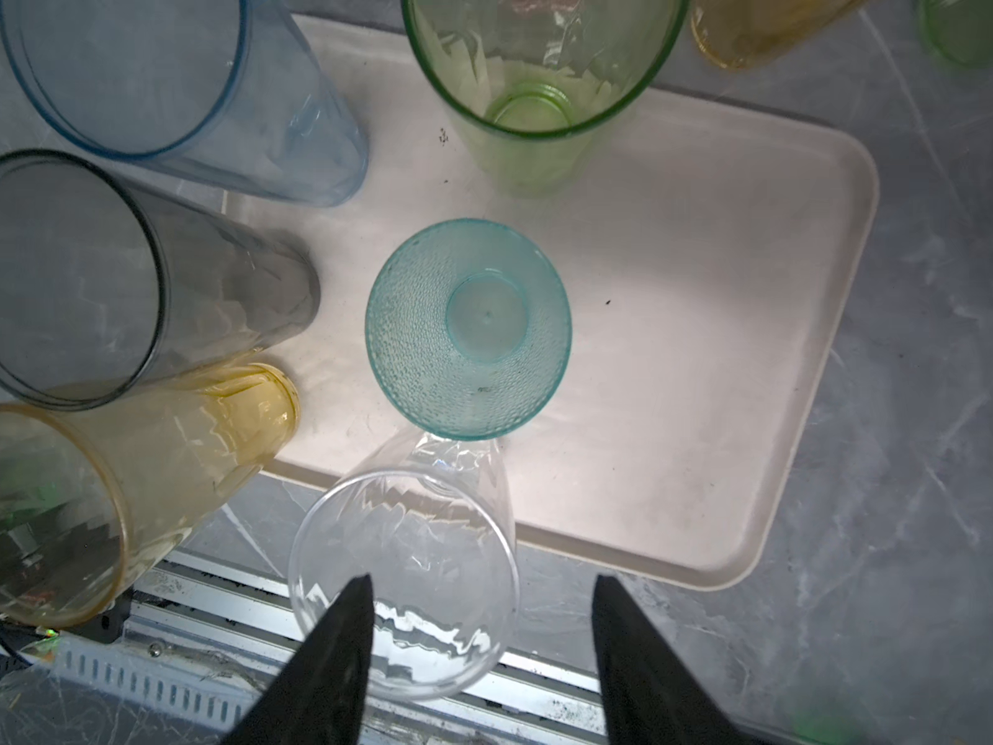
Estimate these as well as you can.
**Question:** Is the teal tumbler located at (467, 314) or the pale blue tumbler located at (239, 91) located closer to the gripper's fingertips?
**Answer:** the teal tumbler

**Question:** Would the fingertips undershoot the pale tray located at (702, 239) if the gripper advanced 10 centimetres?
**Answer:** yes

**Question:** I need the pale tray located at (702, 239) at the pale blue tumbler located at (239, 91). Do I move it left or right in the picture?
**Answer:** left

